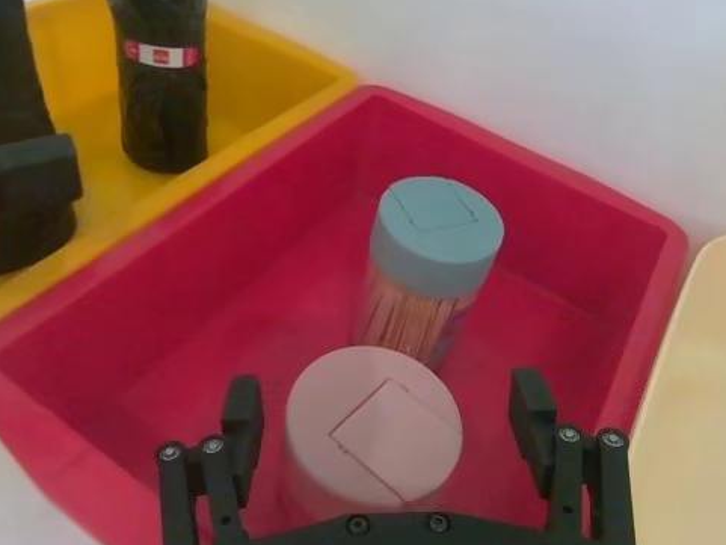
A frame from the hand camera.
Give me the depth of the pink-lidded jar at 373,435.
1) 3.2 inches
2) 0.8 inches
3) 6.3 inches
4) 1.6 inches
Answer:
3) 6.3 inches
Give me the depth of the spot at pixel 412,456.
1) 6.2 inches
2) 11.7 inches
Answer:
1) 6.2 inches
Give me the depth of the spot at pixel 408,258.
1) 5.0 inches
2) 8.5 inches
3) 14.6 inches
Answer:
2) 8.5 inches
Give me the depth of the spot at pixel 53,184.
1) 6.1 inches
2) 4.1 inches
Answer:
1) 6.1 inches
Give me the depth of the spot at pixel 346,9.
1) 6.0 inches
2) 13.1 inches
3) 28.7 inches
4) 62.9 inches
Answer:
2) 13.1 inches
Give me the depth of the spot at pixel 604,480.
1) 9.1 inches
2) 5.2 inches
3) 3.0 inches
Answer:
2) 5.2 inches
